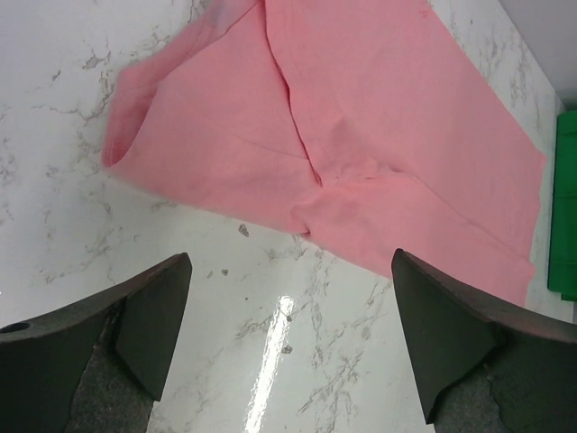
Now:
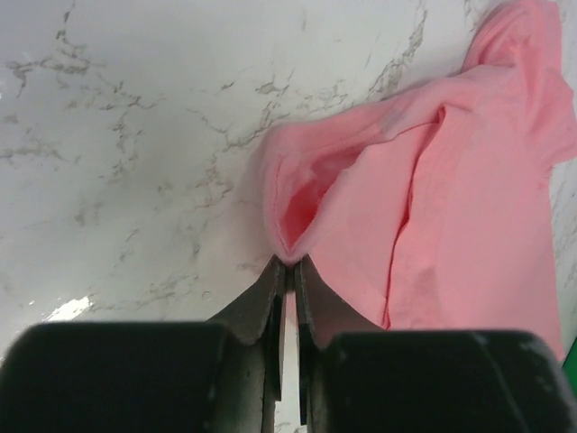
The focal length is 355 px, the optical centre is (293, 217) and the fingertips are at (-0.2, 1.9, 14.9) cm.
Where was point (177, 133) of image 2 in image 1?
[37, 129]
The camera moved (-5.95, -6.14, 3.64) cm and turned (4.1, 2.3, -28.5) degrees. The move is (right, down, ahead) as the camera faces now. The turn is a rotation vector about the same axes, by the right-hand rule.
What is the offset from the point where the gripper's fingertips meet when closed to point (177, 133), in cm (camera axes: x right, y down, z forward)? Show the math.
In image 1: (37, 129)
Lens distortion: small
Without the rotation = (37, 129) rotated by (-4.1, -2.3, 28.5) degrees = (90, 39)
Disparity in y = 39 − 133 = -94 px
Pixels from centre = 39 − 217 = -178 px
Depth = (focal length × move down − pixels from centre × move ahead) / disparity = (355 × (-6.14) − (-178) × 3.64) / (-94) = (-2179.7 − (-647.92)) / (-94) = -1531.78 / (-94) = 16.3 cm
Right of the camera = (x − centre x) × depth / focal length = (177 − 293) × 16.3 / 355 = -5.3 cm
Down from the camera = (y − centre y) × depth / focal length = (133 − 217) × 16.3 / 355 = -3.9 cm
From the fingertips = (right, down, depth) − fingertips = (-5.3, -3.9, 16.3) − (-0.2, 1.9, 14.9) = (-5.1, -5.8, 1.4) cm
Between the fingers? no
